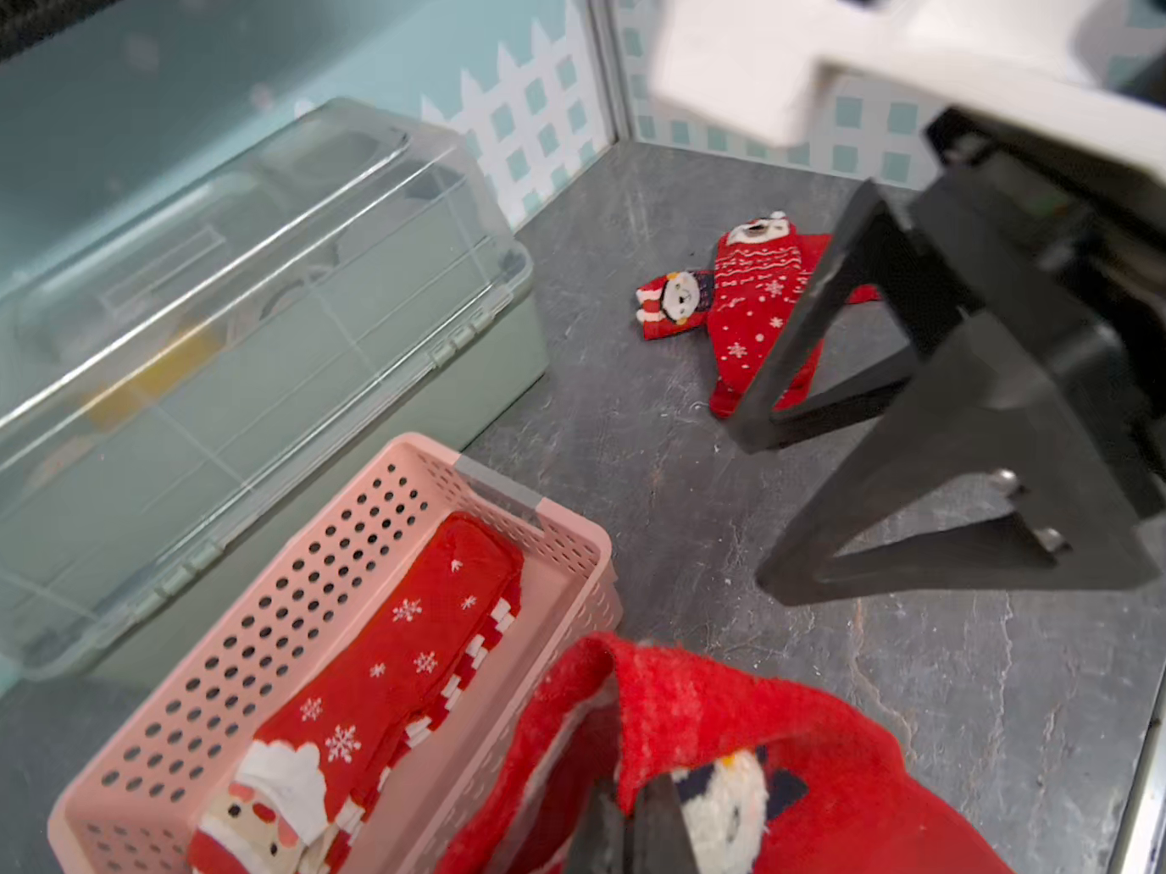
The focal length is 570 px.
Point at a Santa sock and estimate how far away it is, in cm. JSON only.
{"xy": [277, 827], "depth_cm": 33.5}
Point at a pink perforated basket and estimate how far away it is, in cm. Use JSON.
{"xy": [124, 813], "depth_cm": 34.5}
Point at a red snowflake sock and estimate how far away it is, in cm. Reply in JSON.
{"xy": [741, 298], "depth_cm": 51.6}
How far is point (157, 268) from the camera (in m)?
0.37
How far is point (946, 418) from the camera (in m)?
0.10
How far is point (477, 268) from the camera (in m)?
0.45
